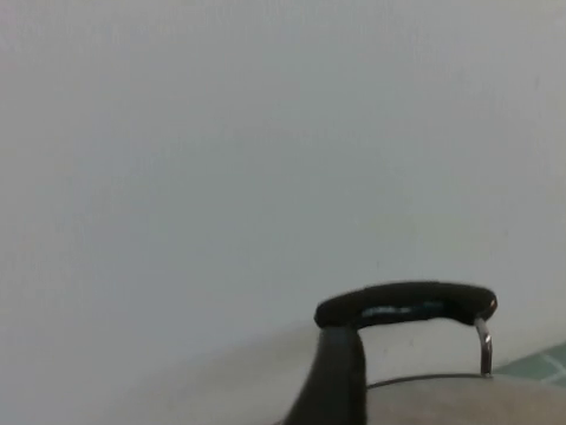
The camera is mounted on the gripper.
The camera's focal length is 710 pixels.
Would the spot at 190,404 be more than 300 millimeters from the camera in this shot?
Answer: yes
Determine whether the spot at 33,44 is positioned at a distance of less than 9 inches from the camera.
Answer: no
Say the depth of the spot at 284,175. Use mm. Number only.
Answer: 411
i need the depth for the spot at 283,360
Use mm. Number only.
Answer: 462
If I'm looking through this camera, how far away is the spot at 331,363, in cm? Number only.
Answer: 9.8
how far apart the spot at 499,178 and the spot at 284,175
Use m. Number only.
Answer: 0.146
